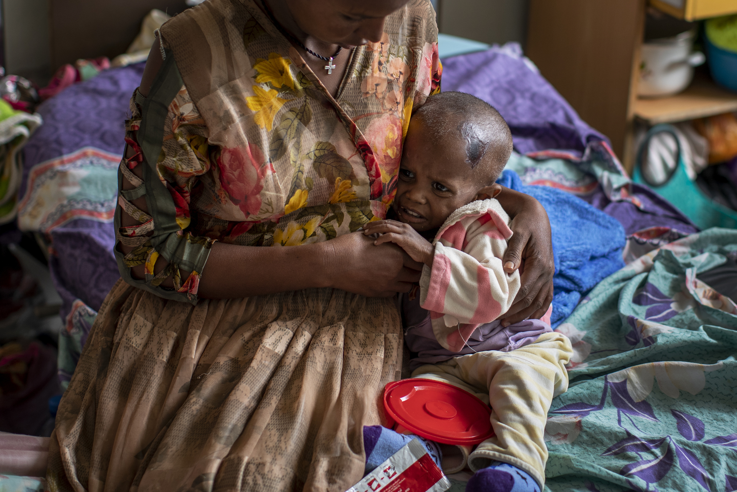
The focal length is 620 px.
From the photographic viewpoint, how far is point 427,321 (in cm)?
119

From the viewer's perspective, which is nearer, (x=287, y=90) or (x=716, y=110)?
(x=287, y=90)

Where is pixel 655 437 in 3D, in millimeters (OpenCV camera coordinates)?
(496, 330, 1068)

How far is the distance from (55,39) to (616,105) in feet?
8.16

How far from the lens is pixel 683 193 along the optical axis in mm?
2365

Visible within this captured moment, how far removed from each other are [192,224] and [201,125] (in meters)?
0.23

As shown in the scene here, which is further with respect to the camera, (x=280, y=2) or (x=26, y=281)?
(x=26, y=281)

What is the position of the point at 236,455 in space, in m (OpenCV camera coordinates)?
(-0.20, 0.31, 0.93)

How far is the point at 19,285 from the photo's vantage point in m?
2.67

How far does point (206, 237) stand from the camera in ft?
3.70

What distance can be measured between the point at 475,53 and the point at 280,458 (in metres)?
1.98

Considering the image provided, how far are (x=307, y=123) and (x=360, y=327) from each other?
387 millimetres

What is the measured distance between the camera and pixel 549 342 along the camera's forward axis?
1198mm

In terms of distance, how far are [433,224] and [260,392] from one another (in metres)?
0.47

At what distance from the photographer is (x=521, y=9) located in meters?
3.35

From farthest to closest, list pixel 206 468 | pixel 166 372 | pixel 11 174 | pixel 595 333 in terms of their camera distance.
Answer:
1. pixel 11 174
2. pixel 595 333
3. pixel 166 372
4. pixel 206 468

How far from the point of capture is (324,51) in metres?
1.10

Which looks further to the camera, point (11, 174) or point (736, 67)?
point (736, 67)

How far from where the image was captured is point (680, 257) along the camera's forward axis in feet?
5.25

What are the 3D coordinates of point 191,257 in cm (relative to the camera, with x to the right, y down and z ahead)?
(-31, 2, 109)

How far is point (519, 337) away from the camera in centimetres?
119

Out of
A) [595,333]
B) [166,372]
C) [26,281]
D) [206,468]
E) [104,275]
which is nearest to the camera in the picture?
[206,468]

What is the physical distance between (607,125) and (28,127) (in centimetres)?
247
